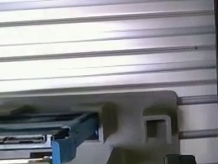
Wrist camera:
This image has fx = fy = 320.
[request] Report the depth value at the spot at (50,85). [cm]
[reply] about 37.8 cm
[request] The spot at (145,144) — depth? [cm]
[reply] about 36.3 cm
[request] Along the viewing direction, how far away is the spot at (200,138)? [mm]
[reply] about 359 mm
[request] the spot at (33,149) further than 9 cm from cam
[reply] yes
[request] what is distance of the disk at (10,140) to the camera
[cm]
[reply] about 22.7 cm
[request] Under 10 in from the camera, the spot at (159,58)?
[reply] no
